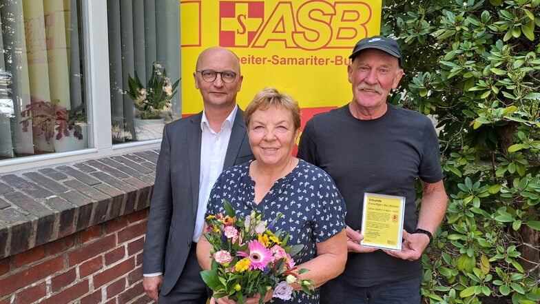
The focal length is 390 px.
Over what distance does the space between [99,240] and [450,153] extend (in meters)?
2.22

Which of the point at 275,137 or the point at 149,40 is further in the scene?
the point at 149,40

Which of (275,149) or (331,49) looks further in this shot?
(331,49)

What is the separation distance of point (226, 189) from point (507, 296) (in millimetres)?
2433

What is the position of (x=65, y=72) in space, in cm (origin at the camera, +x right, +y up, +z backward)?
(-139, 54, -263)

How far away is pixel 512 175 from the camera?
2172 millimetres

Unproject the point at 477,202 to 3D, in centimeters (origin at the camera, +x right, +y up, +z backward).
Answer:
(108, -26, -202)

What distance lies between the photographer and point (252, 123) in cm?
164

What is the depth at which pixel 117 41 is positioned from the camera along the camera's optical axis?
10.1 feet

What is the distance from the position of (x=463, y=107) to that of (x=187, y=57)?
1793mm

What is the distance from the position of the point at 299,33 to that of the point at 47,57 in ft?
5.39

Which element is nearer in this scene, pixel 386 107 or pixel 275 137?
pixel 275 137

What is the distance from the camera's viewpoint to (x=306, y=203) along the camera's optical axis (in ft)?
5.08

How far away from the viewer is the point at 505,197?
2.01 m

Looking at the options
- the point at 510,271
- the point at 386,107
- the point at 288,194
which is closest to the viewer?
the point at 288,194

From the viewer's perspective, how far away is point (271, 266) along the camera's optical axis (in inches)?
49.4

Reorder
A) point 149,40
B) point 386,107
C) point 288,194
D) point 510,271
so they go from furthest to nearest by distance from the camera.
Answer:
point 149,40 → point 510,271 → point 386,107 → point 288,194

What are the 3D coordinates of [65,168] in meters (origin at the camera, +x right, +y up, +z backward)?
(-1.28, -0.10, -2.42)

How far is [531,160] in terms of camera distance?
2043 mm

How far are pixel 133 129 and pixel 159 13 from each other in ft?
3.67

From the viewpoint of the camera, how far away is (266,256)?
1.23 metres

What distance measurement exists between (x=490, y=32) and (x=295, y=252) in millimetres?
1684

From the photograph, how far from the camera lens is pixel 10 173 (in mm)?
2178
